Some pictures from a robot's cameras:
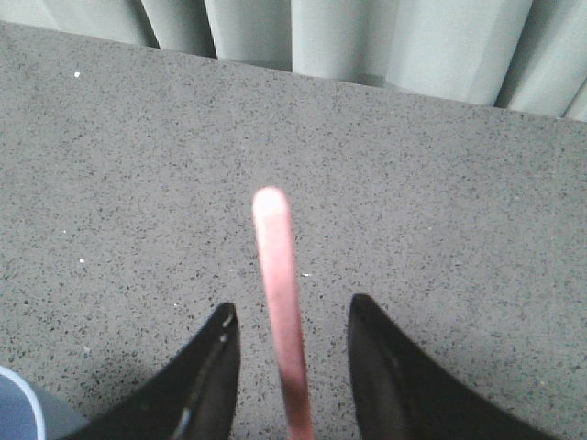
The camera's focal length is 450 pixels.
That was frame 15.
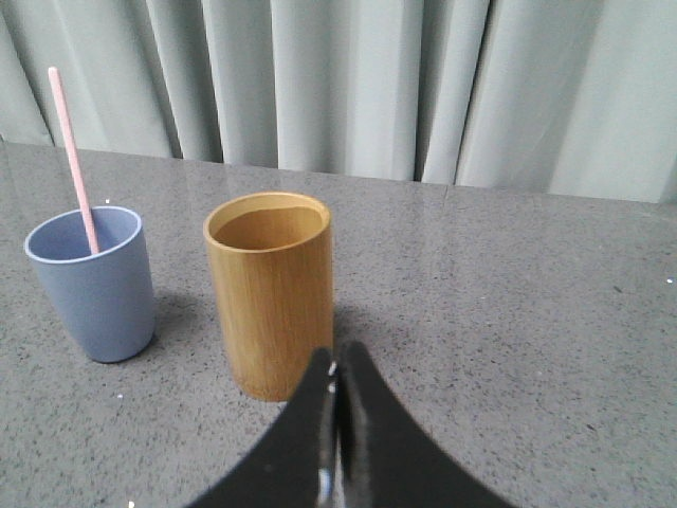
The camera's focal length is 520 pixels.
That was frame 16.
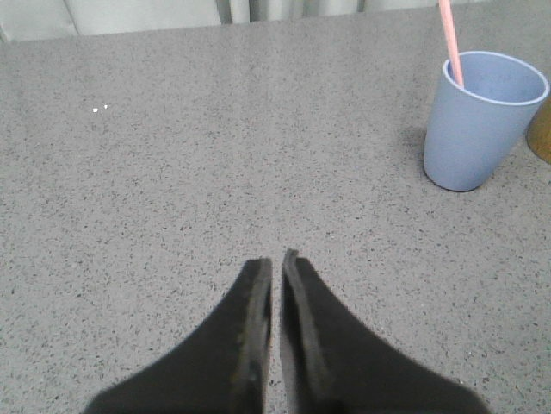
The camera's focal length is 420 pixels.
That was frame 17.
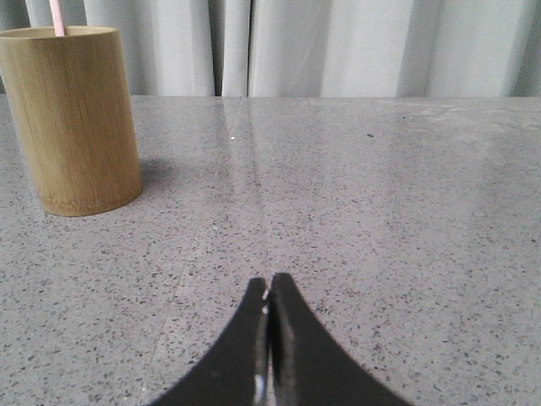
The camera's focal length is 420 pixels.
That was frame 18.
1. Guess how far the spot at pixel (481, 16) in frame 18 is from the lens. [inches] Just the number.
24.0
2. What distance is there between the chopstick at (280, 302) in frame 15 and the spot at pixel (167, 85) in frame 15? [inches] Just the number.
15.1
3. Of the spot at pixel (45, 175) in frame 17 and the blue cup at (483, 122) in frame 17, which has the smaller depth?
blue cup at (483, 122) in frame 17
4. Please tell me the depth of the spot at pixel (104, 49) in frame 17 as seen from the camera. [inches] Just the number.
22.1
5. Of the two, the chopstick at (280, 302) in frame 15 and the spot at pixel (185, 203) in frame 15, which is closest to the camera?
chopstick at (280, 302) in frame 15
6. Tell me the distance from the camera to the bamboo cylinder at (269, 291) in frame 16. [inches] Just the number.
12.5
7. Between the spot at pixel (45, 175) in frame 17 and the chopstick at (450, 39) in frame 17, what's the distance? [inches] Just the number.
14.7
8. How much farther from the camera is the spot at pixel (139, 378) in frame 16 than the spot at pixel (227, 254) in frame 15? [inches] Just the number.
2.7
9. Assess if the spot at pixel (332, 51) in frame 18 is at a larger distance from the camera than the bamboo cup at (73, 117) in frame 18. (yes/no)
Yes
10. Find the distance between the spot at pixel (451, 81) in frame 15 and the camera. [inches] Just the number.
15.3
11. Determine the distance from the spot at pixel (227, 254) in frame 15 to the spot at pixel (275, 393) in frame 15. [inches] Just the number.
4.0
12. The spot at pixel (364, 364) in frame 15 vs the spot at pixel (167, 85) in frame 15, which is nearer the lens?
spot at pixel (364, 364) in frame 15
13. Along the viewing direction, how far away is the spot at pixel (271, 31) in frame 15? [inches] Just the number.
17.8
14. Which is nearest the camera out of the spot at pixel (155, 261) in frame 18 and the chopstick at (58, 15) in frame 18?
spot at pixel (155, 261) in frame 18
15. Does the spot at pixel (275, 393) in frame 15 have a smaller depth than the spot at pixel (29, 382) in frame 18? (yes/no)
No
